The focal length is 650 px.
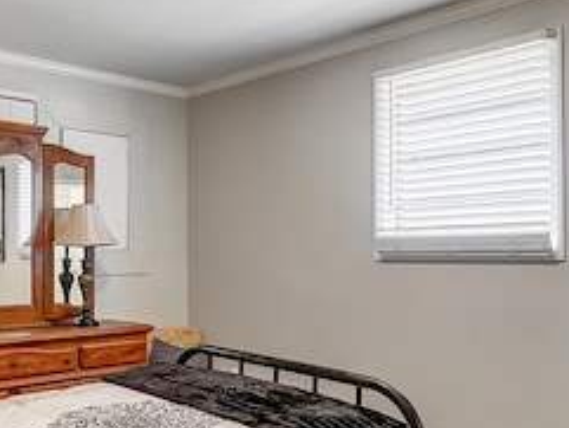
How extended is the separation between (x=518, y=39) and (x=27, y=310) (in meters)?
3.01

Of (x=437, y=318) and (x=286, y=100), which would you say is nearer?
(x=437, y=318)

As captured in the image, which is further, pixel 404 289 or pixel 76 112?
pixel 76 112

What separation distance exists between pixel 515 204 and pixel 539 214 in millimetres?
121

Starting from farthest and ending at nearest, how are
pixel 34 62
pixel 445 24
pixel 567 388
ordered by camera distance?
pixel 34 62, pixel 445 24, pixel 567 388

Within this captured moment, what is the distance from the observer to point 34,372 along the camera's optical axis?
3375mm

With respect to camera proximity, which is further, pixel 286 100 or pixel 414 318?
pixel 286 100

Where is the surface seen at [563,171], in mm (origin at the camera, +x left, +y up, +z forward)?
(-1217, 178, 2939)

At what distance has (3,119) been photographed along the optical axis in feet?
12.6

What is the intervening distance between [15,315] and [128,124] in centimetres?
154

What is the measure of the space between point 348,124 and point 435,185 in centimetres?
69

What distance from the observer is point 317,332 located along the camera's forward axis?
12.8 feet

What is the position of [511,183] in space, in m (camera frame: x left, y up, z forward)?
(-1.05, 0.13, 3.10)

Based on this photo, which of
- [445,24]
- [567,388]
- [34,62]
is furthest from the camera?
[34,62]

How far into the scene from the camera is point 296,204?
4.05 meters

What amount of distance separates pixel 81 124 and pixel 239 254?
53.0 inches

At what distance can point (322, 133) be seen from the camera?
12.9 ft

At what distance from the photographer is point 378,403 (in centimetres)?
350

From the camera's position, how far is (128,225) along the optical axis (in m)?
4.49

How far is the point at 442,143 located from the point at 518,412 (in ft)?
4.42

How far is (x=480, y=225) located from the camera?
319cm

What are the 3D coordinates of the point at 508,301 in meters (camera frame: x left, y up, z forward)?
(-1.04, -0.42, 3.07)

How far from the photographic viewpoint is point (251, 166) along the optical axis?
4.35 meters
